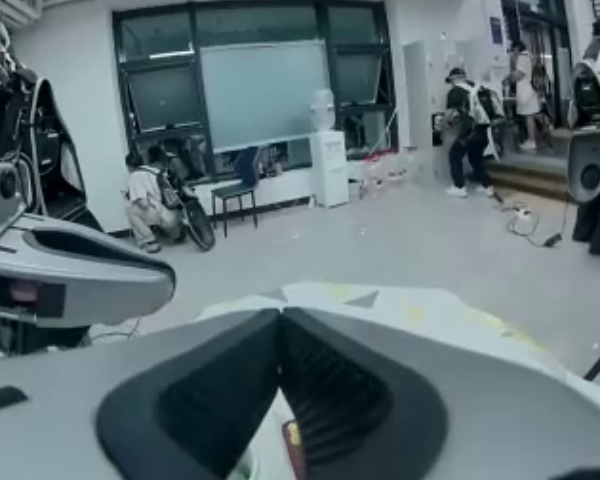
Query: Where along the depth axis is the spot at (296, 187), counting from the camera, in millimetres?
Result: About 3394 millimetres
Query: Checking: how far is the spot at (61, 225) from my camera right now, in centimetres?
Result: About 15 centimetres
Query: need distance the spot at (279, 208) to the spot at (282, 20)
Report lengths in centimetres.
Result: About 241 centimetres
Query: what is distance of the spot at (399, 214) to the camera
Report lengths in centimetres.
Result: About 286 centimetres
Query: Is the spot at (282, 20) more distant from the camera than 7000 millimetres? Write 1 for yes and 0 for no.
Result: 0
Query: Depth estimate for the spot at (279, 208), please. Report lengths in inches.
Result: About 133 inches
